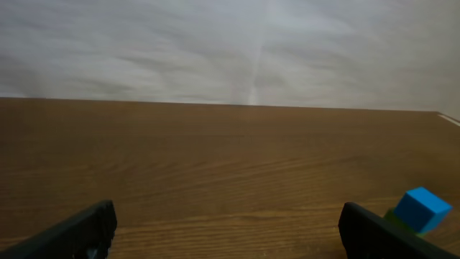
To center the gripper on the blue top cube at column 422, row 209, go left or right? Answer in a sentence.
To reach the blue top cube at column 422, row 209, the hand has to go right.

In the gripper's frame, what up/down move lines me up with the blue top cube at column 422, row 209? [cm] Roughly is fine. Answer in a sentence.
The TCP, moving up or down in the tool frame to center on the blue top cube at column 422, row 209, needs to go 10 centimeters down.

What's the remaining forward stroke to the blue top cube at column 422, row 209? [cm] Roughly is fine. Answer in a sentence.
Depth-wise, along the approach, the blue top cube at column 422, row 209 lies in front of the fingers by 11 centimeters.

